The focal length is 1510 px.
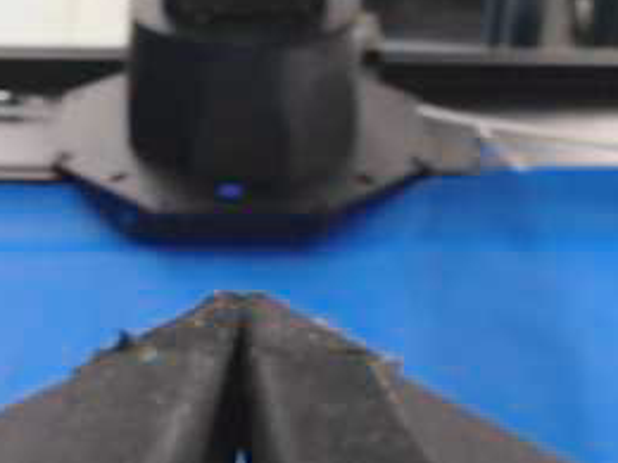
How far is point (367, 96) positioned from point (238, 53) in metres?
0.158

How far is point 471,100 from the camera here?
933 millimetres

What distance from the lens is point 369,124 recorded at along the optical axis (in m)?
0.841

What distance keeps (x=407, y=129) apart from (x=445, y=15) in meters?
1.463

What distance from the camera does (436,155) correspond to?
83.5 centimetres

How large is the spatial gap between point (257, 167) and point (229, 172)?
0.015 metres

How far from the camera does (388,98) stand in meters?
0.871

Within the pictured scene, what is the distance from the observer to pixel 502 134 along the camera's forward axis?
891mm

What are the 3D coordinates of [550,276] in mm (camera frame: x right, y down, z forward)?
(117, 22, 741)

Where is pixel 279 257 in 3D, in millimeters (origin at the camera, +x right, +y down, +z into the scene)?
(-15, 13, 746)

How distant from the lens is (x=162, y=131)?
77.1 centimetres

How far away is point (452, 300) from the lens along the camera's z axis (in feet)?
2.354

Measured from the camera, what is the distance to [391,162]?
0.800m

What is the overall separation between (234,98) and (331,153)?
0.067 metres

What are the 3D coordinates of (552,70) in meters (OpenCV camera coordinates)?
(0.149, -0.099, 0.938)

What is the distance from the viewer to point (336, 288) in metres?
0.723
